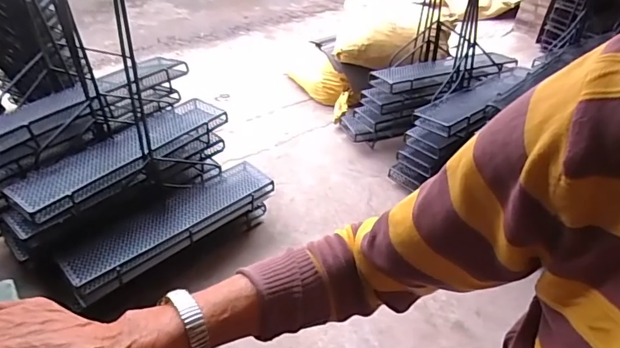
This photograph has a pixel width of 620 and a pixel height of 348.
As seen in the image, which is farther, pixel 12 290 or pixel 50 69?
pixel 50 69

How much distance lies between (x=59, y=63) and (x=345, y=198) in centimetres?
99.6

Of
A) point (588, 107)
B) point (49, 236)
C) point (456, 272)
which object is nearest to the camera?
point (588, 107)

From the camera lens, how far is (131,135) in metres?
1.236

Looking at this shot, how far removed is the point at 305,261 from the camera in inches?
15.20

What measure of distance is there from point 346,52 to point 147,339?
1.717m

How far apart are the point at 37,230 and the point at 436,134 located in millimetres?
1146

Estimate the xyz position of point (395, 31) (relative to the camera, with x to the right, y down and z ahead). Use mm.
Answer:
(385, -643, 1958)

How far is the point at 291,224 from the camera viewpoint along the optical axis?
1.451m

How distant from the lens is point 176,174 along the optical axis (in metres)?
1.322

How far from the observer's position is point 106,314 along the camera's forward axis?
1156 millimetres

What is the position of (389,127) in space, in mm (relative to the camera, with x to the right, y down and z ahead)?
(316, -184, 1729)

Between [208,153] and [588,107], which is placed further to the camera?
[208,153]

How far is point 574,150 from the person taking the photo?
7.88 inches

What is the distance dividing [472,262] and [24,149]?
1.180 meters

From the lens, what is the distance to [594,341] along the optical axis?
22.1cm

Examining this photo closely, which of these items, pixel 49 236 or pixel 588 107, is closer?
pixel 588 107

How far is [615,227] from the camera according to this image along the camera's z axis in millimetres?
202

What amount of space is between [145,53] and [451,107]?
1.838 metres

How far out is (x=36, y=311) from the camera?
0.306 m

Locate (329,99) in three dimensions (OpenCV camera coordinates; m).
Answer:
(0.093, -0.353, 2.057)

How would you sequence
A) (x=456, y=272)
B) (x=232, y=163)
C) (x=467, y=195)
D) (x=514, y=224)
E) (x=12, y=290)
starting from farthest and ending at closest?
(x=232, y=163) → (x=12, y=290) → (x=456, y=272) → (x=467, y=195) → (x=514, y=224)

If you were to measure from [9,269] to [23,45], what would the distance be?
83.0 centimetres
